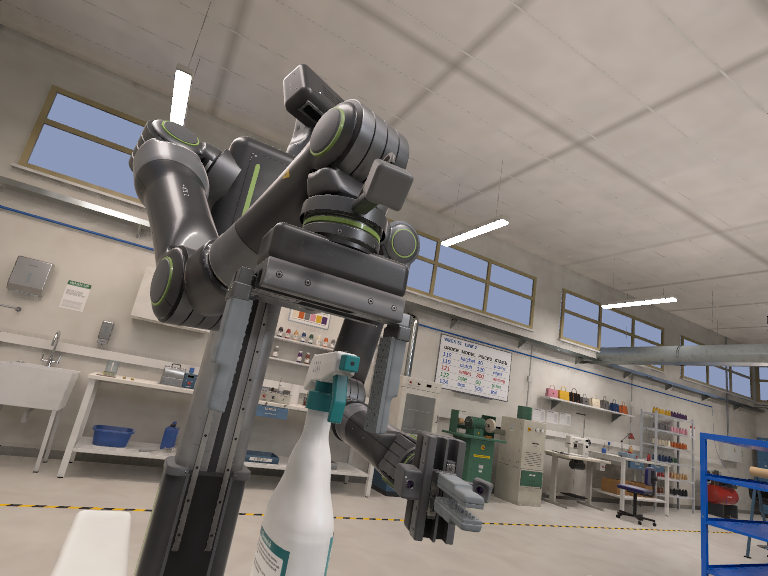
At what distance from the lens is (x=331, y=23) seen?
3.80 m

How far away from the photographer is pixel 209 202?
2.465 feet

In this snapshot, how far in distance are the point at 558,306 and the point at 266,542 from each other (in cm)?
848.1

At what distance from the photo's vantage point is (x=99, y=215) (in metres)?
4.70

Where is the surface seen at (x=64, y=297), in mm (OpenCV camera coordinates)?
(-3324, 99, 4481)

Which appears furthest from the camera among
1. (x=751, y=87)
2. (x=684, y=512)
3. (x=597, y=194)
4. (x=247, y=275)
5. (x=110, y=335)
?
(x=684, y=512)

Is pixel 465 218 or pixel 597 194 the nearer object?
pixel 597 194

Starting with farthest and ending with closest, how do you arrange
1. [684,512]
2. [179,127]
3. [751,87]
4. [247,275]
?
[684,512] > [751,87] > [179,127] > [247,275]

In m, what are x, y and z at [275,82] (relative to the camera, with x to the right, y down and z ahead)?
(-1.179, -2.232, 4.678)

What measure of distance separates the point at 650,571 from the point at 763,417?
1020.5 centimetres

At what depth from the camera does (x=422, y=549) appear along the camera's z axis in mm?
3527

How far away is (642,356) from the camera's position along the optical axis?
7721mm

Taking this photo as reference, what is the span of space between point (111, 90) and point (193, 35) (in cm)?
148.8

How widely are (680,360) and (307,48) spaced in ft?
24.11

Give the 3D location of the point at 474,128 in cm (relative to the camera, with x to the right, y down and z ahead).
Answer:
(101.8, -179.4, 484.4)

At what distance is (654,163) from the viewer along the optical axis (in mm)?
4889

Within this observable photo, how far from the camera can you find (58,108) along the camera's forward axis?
4678mm

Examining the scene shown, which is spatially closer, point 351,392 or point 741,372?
point 351,392

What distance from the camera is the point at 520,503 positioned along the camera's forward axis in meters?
6.21

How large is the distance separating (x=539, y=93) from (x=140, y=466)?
5576mm

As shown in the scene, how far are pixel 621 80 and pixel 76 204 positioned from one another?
17.870ft

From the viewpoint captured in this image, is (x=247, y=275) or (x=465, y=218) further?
(x=465, y=218)

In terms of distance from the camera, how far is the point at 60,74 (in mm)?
4741
